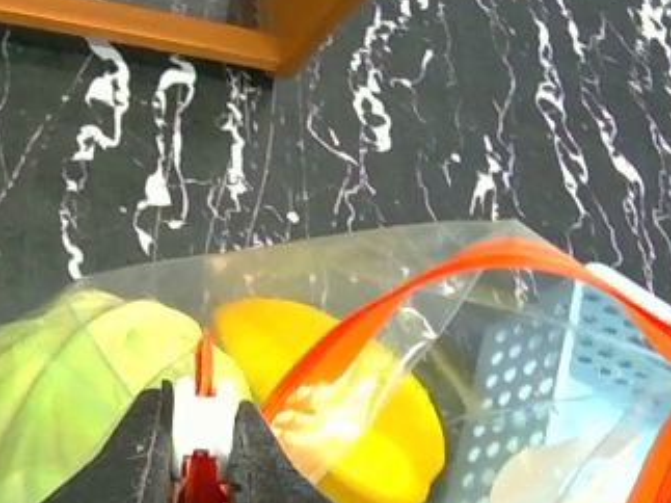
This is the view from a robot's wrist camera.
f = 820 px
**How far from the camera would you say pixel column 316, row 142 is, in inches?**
About 19.2 in

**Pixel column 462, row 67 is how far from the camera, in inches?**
About 22.8 in

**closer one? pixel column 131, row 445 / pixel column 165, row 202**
Pixel column 131, row 445

